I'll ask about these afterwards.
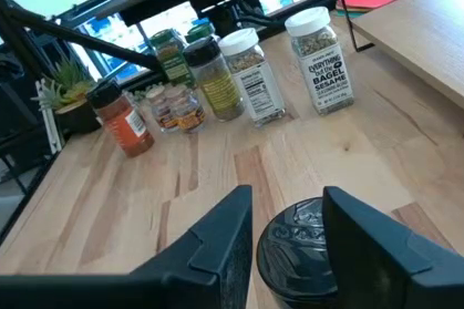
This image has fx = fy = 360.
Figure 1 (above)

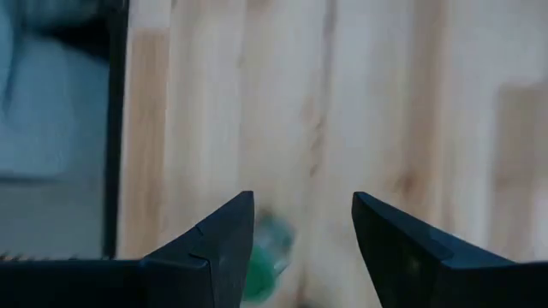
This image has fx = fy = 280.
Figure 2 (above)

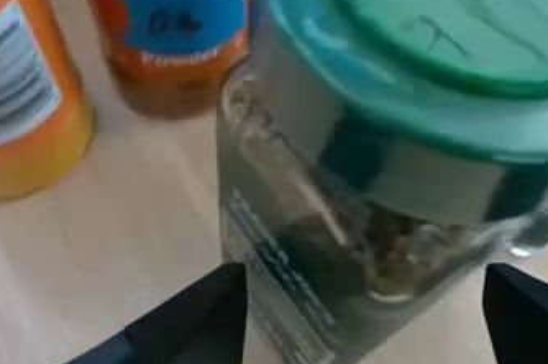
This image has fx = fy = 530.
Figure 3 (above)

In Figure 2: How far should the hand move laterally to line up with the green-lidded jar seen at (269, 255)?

1.7 centimetres to the left

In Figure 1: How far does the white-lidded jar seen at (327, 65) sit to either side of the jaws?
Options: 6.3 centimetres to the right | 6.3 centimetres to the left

6.3 centimetres to the right

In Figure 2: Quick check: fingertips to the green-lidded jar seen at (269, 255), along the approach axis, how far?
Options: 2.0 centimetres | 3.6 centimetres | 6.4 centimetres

6.4 centimetres

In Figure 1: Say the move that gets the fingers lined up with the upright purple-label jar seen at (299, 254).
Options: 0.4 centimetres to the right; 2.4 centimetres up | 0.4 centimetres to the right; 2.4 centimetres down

0.4 centimetres to the right; 2.4 centimetres down

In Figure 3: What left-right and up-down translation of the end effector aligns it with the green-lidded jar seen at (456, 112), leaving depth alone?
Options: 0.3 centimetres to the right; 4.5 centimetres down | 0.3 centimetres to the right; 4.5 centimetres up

0.3 centimetres to the right; 4.5 centimetres up

